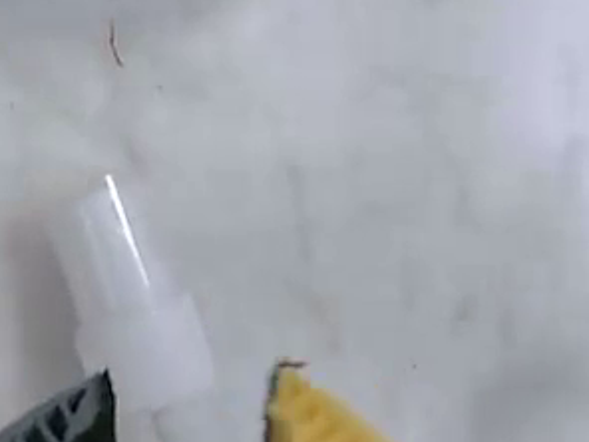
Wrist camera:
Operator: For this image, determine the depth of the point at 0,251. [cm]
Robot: 16.8cm from the camera.
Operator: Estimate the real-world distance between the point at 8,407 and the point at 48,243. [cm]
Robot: Straight line: 3.3cm.
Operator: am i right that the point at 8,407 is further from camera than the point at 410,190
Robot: no
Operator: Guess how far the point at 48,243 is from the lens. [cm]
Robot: Around 17.3cm.
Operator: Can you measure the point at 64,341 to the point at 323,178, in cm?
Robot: ~7.2cm
